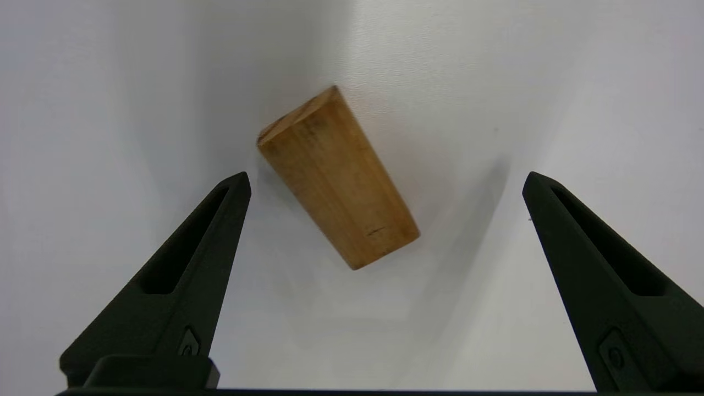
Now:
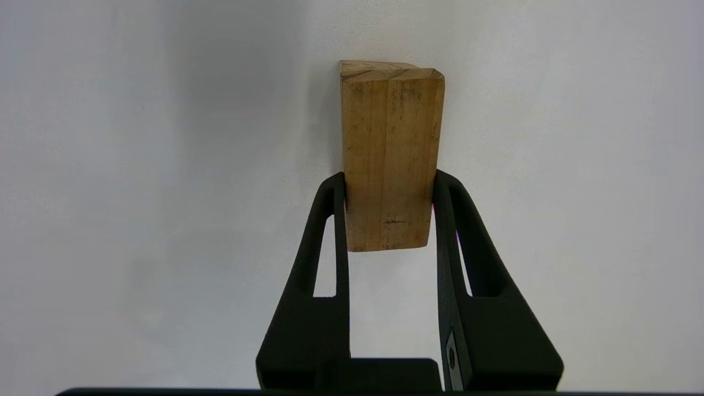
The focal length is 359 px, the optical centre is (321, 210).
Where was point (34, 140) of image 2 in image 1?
out of view
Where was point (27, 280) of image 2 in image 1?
out of view
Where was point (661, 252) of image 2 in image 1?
out of view
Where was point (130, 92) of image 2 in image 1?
out of view
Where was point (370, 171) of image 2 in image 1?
moved
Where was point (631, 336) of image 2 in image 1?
out of view
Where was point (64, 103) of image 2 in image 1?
out of view
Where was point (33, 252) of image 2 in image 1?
out of view
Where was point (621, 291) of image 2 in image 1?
out of view
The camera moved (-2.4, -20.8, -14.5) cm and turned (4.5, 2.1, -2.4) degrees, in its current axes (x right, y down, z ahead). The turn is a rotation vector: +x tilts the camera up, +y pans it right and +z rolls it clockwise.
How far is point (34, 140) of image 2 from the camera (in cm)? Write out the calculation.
Match in image 1: out of view, so can't triangulate
Depth ≈ 14.4 cm
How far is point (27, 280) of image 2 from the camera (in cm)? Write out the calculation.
Match in image 1: out of view, so can't triangulate
Depth ≈ 17.1 cm
